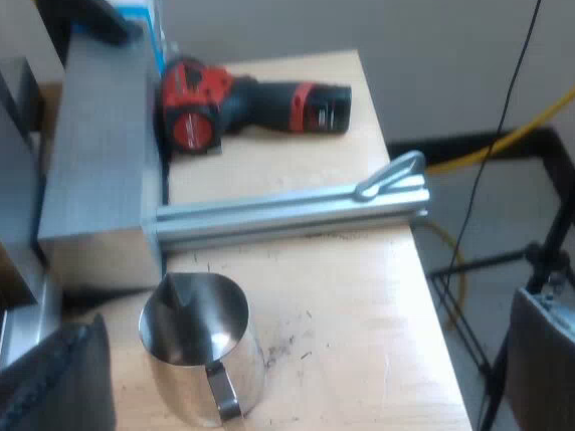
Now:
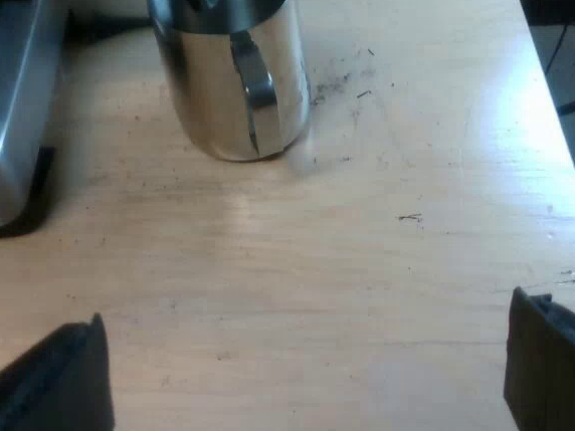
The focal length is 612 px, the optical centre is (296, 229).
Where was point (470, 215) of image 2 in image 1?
out of view
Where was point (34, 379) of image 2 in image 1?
on the gripper
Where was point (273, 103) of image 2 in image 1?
[239, 415]
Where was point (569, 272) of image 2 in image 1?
out of view
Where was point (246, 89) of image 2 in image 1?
[218, 407]
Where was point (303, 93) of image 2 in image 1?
[258, 370]
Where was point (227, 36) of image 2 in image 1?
[203, 367]
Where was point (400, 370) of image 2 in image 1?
out of view
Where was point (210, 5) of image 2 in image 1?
[183, 304]
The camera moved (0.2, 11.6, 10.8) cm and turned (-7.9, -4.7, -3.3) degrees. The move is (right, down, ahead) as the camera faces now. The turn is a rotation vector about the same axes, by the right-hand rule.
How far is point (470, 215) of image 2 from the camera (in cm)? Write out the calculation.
Same point in image 1: out of view, so can't triangulate
Estimated depth: about 32.3 cm
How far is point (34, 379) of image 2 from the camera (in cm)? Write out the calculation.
Same point in image 1: it moves with the camera, so can't triangulate
Estimated depth: about 8.2 cm
